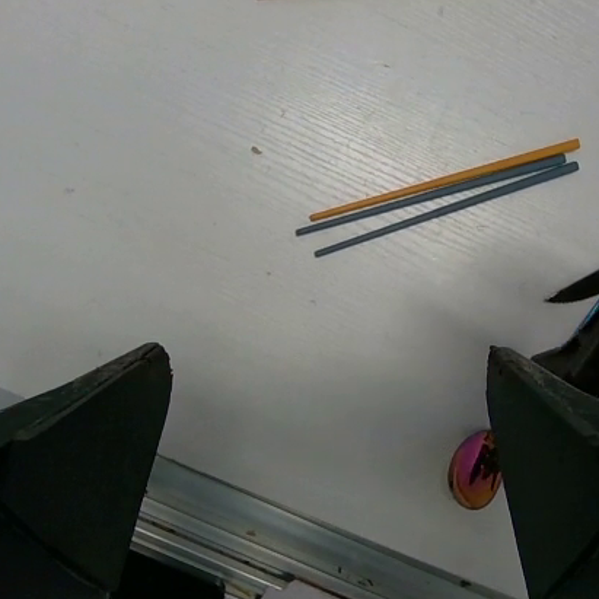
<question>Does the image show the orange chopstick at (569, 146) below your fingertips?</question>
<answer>no</answer>
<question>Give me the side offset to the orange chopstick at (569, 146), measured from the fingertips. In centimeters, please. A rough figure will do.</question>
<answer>right 16 centimeters</answer>
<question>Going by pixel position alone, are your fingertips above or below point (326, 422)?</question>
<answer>above</answer>
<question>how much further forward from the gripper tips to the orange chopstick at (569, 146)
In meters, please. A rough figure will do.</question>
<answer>0.24 meters</answer>
